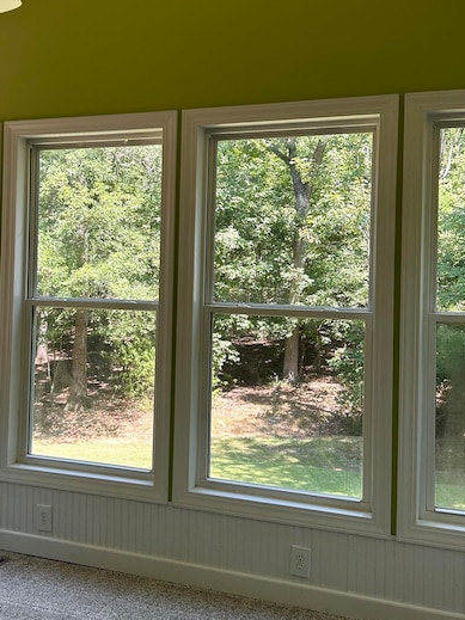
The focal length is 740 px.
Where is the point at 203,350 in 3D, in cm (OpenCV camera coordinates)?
(-14, 19, 356)

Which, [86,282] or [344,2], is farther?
[86,282]

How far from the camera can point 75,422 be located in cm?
386

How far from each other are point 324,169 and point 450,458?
1.35m

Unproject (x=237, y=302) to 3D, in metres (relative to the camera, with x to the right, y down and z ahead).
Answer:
(0.02, -0.04, 3.53)

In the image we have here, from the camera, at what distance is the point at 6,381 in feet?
12.7

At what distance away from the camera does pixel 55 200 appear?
12.6 ft

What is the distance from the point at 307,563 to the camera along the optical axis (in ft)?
11.0

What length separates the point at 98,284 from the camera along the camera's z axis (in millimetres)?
3778

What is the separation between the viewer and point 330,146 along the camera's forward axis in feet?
10.9

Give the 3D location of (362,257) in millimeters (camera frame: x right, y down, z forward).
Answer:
(575, -236, 3321)

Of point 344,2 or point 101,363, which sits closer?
point 344,2

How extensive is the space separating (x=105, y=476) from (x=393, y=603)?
4.75ft

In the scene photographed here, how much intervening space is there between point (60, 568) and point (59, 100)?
7.61 feet

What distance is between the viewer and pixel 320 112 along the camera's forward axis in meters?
3.22

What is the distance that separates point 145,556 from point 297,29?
2.55 metres

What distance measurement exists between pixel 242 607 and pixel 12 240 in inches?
82.4

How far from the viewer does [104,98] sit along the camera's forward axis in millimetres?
3593

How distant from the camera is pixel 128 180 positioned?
3.68 m

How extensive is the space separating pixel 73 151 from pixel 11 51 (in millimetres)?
620
